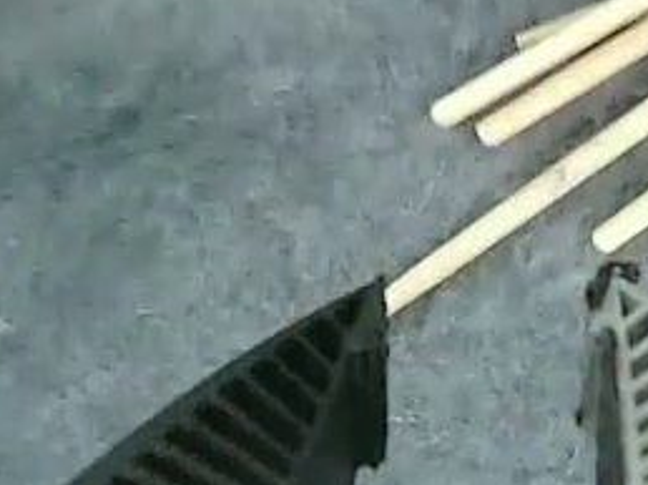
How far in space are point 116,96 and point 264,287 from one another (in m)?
0.054

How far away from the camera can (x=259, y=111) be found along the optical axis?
0.244 metres

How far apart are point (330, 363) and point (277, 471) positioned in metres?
0.023

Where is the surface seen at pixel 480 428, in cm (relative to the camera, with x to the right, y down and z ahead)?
(3.2, 3.8, 23.3)

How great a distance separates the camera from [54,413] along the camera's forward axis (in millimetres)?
272

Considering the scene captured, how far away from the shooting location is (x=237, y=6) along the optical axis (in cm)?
24.3

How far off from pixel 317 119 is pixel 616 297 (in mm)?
120

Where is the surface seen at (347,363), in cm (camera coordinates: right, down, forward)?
(0.3, 1.3, 12.3)

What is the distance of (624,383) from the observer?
4.39 inches

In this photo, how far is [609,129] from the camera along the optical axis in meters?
0.211

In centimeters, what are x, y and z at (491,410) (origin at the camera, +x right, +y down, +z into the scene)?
(3.4, 3.4, 23.2)

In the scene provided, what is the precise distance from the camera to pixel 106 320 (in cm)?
26.4

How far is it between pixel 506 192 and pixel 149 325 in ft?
0.285

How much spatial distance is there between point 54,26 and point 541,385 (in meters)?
0.134

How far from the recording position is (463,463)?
23.6 cm

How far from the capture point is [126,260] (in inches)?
10.24

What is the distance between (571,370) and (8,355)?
0.430ft

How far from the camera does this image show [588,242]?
0.723 feet
